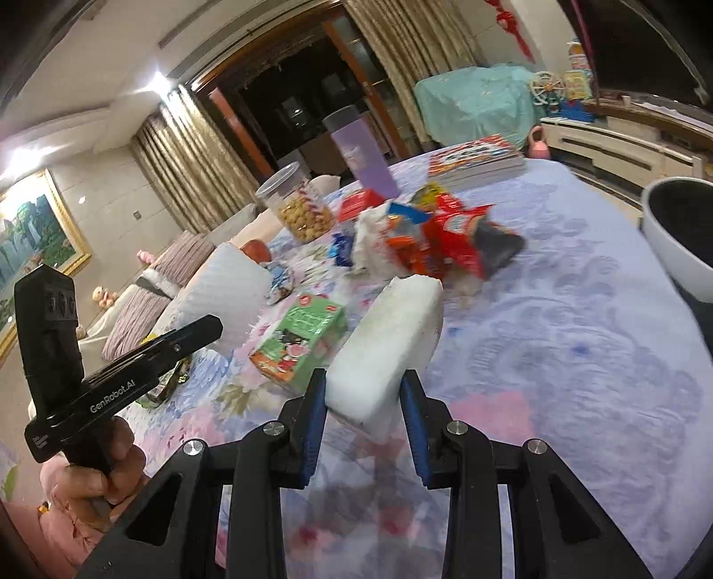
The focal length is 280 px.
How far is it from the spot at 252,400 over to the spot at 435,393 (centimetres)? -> Approximately 18.0 cm
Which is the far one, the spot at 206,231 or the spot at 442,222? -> The spot at 206,231
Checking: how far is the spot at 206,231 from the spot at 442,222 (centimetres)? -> Approximately 304.6 cm
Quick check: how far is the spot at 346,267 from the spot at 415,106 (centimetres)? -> Approximately 244.0 cm
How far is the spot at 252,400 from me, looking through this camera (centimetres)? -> Approximately 24.6 cm
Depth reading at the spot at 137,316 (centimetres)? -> Approximately 148.6 cm
